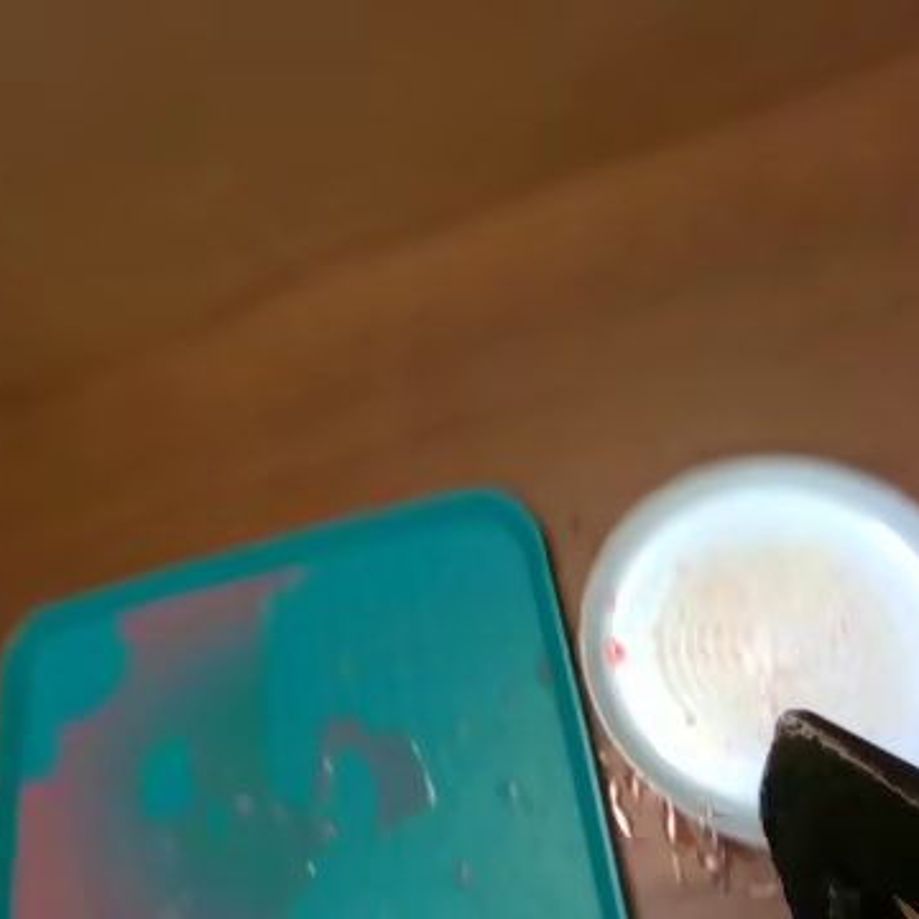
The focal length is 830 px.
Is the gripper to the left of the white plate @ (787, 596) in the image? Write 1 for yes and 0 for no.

1

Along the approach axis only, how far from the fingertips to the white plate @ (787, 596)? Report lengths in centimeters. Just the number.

28.4

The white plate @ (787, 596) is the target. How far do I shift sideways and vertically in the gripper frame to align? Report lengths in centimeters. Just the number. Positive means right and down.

(21.5, 16.9)

